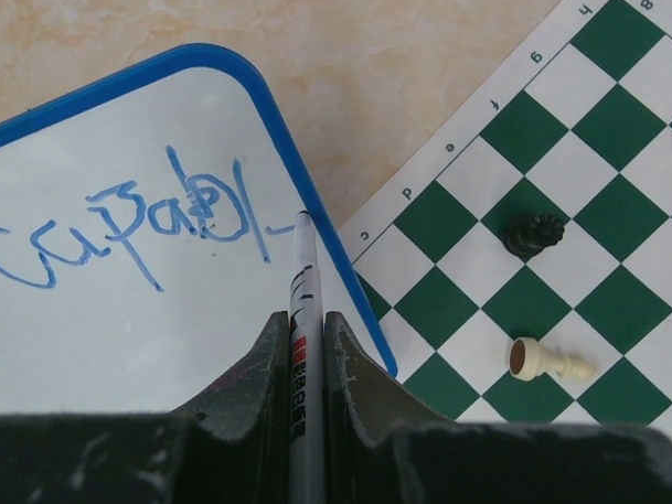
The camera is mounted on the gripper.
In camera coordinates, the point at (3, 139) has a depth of 0.149 meters.
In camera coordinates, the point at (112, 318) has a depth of 0.211 meters.
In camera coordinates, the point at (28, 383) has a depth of 0.238 meters.
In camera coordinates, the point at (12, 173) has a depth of 0.157 meters.
